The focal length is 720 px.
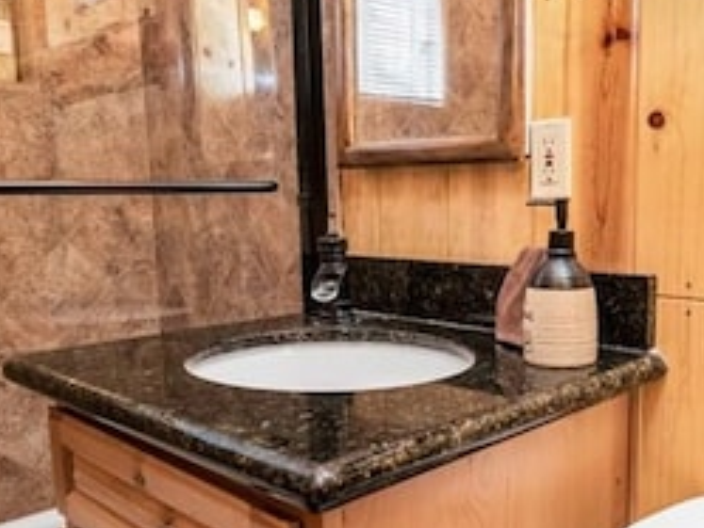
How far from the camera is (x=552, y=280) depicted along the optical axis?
0.85 meters

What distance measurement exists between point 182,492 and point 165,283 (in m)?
1.17

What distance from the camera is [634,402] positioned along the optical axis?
0.90 metres

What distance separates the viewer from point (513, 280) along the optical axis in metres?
0.98

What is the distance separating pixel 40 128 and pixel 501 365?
1.45 metres

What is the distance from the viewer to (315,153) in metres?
1.40

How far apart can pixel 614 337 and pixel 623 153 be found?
24 centimetres

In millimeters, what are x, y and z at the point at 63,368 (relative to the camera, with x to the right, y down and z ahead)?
(-344, 134, 1003)

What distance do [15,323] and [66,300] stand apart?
117 millimetres

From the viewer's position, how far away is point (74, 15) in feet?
6.32

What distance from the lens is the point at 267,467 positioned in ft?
2.00

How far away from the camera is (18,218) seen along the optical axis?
1920 mm

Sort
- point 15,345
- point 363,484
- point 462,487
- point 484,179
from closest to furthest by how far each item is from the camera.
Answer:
point 363,484 < point 462,487 < point 484,179 < point 15,345

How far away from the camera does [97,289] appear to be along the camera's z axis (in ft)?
6.51

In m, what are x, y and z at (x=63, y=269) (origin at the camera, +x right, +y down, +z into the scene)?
(-0.67, 0.02, 1.96)

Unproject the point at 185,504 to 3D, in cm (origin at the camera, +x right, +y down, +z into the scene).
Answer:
(-16, 25, 78)

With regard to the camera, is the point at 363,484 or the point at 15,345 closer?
the point at 363,484

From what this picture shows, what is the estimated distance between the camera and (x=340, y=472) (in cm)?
57

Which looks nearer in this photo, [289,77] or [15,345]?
[289,77]

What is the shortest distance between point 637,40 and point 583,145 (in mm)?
149

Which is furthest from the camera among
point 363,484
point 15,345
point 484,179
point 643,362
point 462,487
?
point 15,345

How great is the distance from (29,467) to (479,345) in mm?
1379

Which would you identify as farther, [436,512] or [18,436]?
[18,436]
